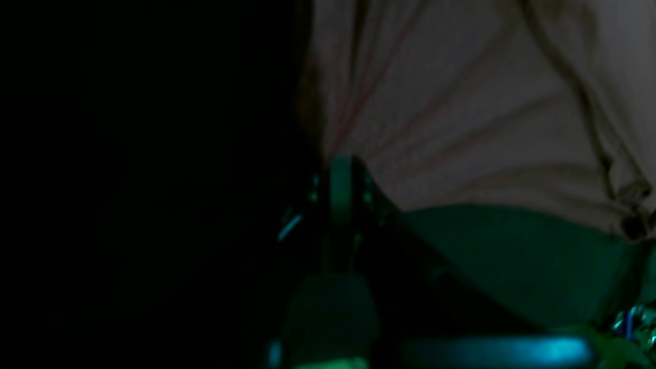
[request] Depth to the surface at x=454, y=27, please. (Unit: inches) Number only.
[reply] 6.4
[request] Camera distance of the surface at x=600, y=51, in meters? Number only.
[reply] 0.235
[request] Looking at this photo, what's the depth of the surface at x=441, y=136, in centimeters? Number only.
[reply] 17.3
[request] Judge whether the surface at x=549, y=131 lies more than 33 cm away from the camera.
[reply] No
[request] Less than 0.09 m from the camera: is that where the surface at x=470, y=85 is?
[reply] No
